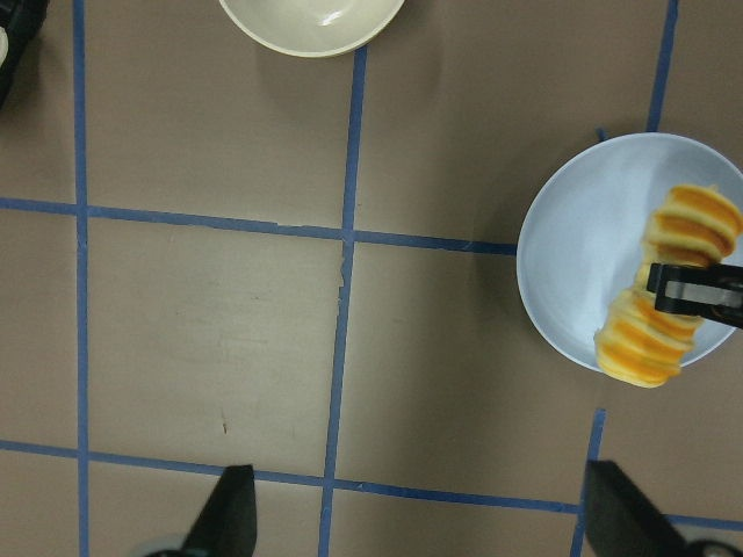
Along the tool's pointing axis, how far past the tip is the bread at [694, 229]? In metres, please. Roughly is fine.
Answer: 0.20 m.
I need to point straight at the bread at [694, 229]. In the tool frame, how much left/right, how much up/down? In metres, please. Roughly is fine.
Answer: Right by 0.20 m, up by 0.07 m.
